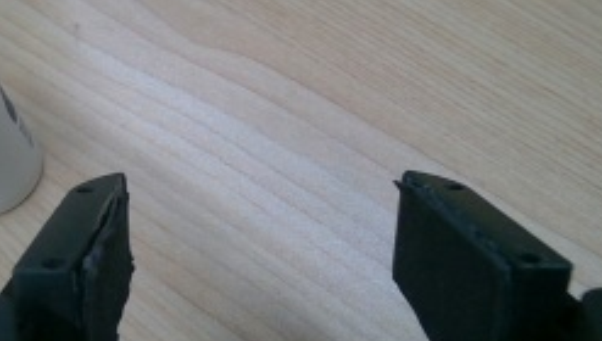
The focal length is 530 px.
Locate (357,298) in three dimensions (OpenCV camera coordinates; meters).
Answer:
(0.014, 0.033, 0.142)

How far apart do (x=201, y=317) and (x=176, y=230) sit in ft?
0.083

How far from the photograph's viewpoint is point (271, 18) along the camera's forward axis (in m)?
0.184

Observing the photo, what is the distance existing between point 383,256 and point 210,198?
1.98 inches

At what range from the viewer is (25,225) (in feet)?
0.454

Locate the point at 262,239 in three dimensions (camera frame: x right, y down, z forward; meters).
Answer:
(-0.011, 0.019, 0.146)

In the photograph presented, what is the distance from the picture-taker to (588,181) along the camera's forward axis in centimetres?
16.7

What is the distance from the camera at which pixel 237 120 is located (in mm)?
163

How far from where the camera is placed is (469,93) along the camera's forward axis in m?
0.177

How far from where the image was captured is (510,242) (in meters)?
0.079

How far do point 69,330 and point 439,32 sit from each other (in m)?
0.159

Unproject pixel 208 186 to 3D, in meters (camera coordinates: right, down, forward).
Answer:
(-0.027, 0.005, 0.151)

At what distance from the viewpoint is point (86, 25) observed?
174 millimetres

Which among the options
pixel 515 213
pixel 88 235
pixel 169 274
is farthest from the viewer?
pixel 515 213

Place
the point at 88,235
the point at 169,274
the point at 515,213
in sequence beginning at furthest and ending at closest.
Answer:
the point at 515,213
the point at 169,274
the point at 88,235

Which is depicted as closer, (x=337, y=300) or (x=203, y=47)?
(x=337, y=300)

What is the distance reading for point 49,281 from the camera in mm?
64

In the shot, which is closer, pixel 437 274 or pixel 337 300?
pixel 437 274

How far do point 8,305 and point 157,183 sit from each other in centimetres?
8.9

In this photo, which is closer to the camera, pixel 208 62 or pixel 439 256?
pixel 439 256

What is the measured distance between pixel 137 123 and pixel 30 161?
35mm

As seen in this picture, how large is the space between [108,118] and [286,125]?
0.181 feet

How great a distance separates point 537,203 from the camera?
162mm
